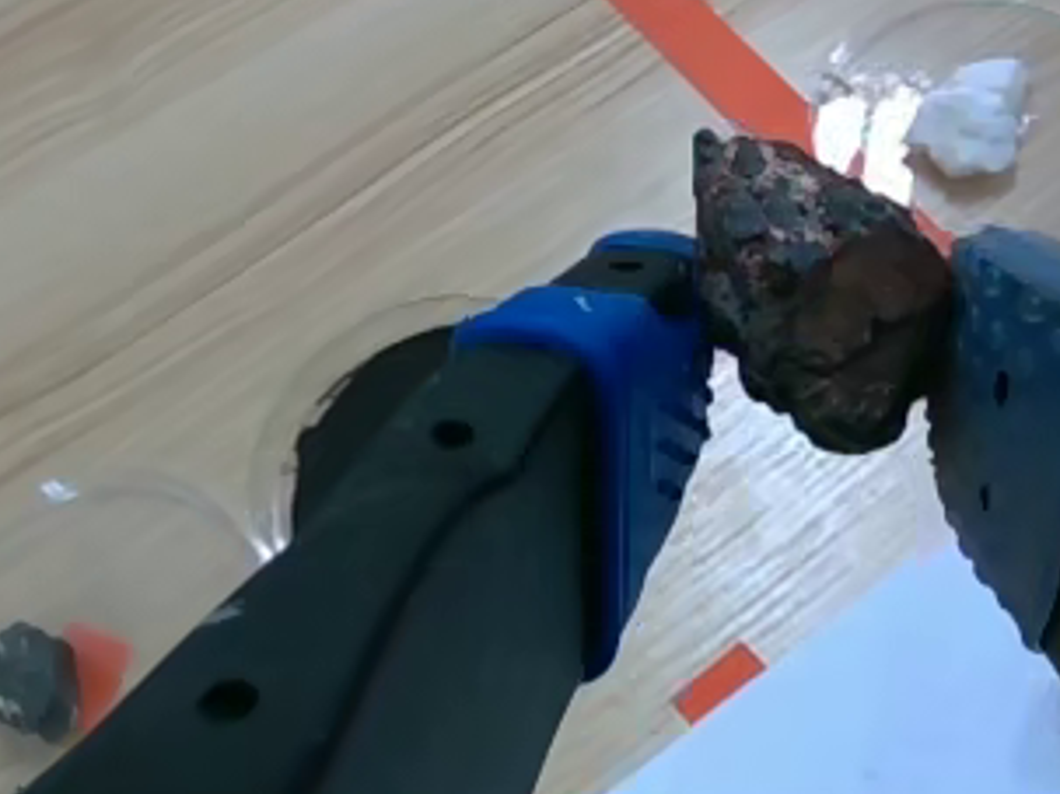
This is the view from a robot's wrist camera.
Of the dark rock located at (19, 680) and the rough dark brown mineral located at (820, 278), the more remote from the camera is the dark rock.
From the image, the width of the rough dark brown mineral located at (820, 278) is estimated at 0.029 m.
